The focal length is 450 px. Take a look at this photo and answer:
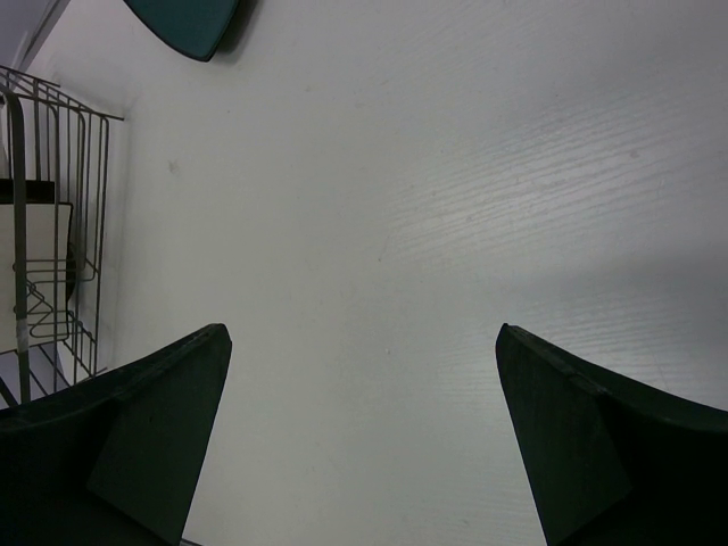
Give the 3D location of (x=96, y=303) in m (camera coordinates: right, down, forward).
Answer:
(-0.367, 0.044, 0.619)

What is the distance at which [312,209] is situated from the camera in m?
0.353

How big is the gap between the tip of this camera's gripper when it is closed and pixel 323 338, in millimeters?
224

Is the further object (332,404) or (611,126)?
(332,404)

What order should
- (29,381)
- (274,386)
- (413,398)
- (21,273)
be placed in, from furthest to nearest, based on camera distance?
(29,381)
(21,273)
(274,386)
(413,398)

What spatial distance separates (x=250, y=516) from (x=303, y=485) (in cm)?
11.0

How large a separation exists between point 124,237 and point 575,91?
1.695 feet

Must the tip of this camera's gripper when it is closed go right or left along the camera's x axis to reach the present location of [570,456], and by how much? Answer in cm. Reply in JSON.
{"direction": "right", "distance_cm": 4.5}

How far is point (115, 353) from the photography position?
0.618m

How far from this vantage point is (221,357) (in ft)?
0.467

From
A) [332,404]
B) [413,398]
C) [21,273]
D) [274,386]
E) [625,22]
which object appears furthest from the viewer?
[21,273]

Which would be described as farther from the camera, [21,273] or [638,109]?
[21,273]

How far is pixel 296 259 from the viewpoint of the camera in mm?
373

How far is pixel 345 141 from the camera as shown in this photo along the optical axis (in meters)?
0.325

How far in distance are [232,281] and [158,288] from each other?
5.63 inches

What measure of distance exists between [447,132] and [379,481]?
268 mm

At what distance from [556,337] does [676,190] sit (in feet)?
0.314

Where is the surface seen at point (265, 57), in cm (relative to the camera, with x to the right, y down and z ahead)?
(-7.6, -17.3, 36.0)

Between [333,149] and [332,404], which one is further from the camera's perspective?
[332,404]

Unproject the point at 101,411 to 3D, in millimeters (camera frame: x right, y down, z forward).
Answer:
(-46, 25, 79)

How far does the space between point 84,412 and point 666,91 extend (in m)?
0.255

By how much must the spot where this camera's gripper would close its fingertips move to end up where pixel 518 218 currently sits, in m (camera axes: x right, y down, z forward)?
(0.091, -0.051, 0.108)

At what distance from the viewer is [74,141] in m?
0.578

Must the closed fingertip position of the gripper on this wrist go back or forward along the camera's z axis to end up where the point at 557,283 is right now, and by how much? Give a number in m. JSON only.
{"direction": "forward", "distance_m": 0.100}

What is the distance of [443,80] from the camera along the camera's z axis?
27.2cm

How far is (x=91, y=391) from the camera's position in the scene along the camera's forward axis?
0.290ft

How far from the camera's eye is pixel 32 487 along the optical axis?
0.063 metres
